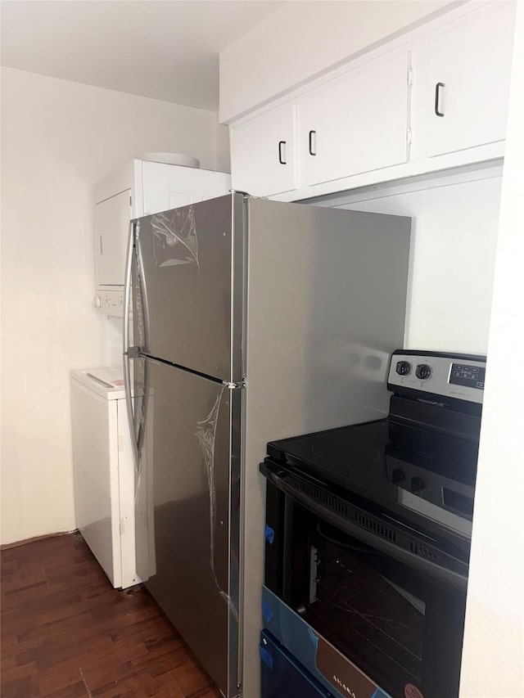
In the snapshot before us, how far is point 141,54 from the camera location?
2.23m

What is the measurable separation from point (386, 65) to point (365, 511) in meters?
1.24

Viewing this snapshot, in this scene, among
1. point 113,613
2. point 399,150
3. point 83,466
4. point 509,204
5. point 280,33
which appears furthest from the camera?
point 83,466

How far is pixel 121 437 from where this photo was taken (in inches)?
86.0

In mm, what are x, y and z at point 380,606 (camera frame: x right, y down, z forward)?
(287, 627, 1223)

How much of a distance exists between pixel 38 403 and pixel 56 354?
277 millimetres

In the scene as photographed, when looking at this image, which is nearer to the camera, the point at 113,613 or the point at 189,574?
the point at 189,574

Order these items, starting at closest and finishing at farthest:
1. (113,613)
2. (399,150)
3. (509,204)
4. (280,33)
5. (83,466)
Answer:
(509,204)
(399,150)
(280,33)
(113,613)
(83,466)

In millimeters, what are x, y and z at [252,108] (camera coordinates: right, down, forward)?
(-37, -937, 1960)

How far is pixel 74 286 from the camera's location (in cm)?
270

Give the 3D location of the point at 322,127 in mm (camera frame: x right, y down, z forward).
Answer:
(206, -749, 1699)

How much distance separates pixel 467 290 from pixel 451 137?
20.3 inches

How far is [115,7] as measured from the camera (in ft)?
6.05

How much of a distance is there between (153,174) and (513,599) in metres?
2.05

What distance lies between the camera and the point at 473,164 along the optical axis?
131 centimetres

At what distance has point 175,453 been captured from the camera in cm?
185

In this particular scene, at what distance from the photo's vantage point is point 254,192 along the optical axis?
207 cm

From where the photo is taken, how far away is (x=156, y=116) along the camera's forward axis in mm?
2828

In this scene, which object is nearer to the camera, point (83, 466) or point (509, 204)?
point (509, 204)

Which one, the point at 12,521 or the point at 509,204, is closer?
the point at 509,204

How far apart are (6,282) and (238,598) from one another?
1.91 meters

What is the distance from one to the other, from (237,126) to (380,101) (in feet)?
2.65

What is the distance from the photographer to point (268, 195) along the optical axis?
78.2 inches
